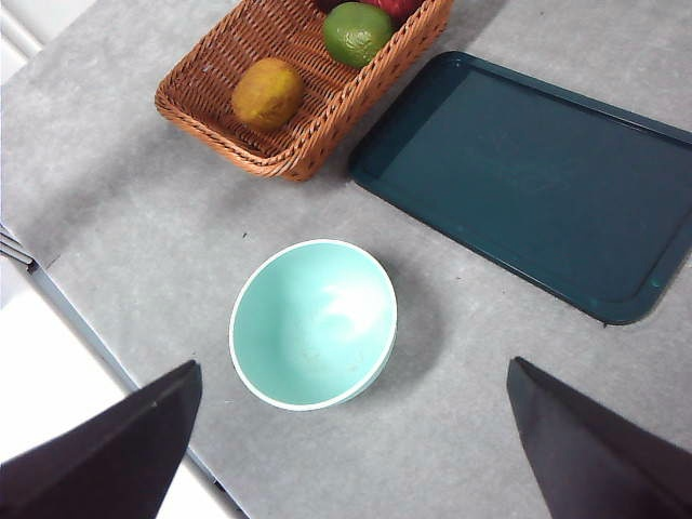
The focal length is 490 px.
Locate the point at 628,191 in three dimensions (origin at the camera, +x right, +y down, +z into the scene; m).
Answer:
(0.203, -0.049, 0.363)

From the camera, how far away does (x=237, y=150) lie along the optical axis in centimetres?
41.0

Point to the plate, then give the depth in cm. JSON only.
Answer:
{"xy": [530, 173], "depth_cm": 39.2}

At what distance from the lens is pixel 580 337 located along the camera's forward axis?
1.087 feet

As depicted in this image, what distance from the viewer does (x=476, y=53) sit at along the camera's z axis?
467mm

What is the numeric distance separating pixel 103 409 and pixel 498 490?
1.035 feet

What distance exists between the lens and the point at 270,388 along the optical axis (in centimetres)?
33.9

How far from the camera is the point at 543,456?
10.4cm

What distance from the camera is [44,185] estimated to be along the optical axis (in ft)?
1.82

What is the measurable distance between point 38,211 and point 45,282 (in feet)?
0.31

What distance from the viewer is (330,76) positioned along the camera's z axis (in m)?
0.49

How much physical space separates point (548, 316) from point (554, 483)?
10.29 inches

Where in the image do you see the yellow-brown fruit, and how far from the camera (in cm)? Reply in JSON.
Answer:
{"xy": [267, 94], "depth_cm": 44.6}

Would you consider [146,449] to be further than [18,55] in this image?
No

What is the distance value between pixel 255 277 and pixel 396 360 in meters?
0.12

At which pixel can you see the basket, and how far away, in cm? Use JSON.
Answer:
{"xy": [292, 162], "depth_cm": 39.0}

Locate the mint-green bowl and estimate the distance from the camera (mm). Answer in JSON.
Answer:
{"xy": [314, 321], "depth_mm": 388}

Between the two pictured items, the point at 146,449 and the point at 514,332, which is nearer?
the point at 146,449

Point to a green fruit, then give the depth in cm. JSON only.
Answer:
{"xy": [357, 32], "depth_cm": 43.9}

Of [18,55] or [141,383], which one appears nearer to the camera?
[141,383]

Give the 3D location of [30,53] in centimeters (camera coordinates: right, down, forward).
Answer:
(-79.4, -50.2, 119.4)

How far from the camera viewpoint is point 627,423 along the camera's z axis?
0.09 metres
